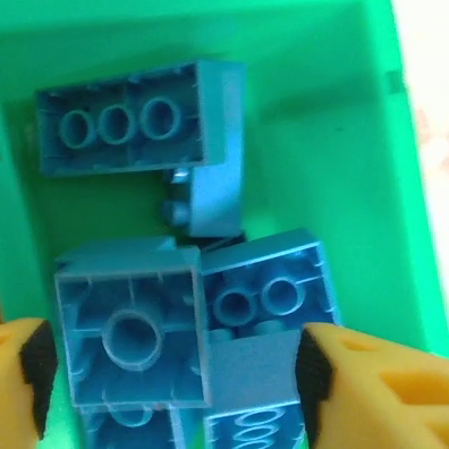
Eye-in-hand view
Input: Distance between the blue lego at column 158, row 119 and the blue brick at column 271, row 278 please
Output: 6.3 cm
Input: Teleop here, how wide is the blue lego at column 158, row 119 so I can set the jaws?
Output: 3.0 cm
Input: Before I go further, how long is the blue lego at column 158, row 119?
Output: 6.4 cm
